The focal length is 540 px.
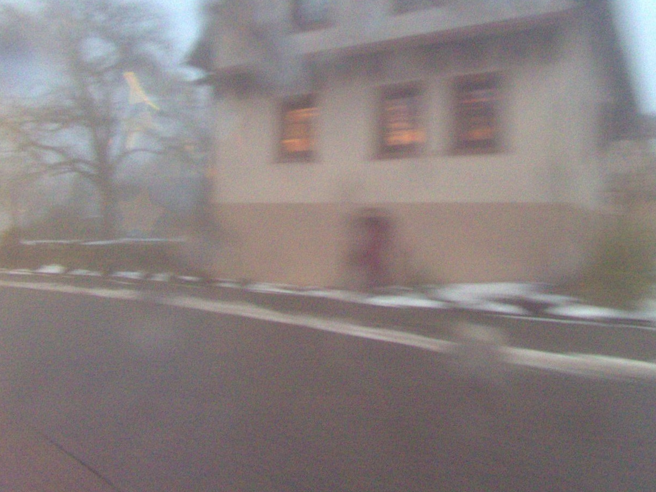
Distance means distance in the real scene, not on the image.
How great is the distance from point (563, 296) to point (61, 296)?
10023 millimetres

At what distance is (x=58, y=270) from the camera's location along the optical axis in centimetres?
1719

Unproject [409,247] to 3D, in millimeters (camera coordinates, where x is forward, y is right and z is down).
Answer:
(10341, 1581, 23)

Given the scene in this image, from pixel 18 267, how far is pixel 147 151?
21.0 feet

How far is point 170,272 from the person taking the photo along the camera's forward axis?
14.1 m

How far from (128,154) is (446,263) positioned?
16448 millimetres

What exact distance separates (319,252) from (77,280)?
23.5ft

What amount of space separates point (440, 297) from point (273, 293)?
364 cm

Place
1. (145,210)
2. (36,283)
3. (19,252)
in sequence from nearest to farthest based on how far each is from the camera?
(36,283)
(19,252)
(145,210)

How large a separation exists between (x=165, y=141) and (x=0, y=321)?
11941mm

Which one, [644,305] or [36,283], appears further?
[36,283]

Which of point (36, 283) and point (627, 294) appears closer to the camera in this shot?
point (627, 294)

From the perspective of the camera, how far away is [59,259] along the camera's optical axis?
1739 cm

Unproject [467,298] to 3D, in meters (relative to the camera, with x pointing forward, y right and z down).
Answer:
(8.72, 2.30, 0.83)

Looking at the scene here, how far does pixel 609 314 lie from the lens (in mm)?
7088

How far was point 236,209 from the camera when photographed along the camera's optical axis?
12.8m

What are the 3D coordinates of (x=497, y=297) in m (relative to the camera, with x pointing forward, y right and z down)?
(8.58, 2.75, 0.82)

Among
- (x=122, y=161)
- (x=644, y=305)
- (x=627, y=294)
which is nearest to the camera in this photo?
(x=644, y=305)

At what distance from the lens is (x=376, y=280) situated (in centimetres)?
1114

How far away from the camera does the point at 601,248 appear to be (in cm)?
760

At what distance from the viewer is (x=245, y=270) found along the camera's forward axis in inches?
500

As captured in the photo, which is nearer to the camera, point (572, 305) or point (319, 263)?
point (572, 305)

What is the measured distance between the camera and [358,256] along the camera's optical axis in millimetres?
11386
